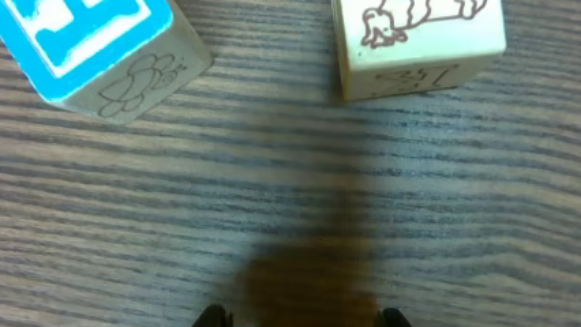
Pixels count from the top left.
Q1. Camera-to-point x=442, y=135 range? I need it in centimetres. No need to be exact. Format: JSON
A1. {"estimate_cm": 11}

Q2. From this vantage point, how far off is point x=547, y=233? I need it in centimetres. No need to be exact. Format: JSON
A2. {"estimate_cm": 11}

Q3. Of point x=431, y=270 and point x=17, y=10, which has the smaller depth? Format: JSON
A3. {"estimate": "point x=17, y=10"}

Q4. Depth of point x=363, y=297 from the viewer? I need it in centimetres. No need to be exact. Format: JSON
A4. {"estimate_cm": 11}

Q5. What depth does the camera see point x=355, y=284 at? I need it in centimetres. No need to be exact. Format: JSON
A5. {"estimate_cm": 11}

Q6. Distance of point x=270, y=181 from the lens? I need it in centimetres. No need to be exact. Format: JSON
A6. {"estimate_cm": 11}

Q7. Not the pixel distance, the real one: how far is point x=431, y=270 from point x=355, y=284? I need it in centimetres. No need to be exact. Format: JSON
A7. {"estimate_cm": 2}

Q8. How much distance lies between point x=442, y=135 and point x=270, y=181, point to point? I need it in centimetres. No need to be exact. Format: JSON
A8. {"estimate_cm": 4}

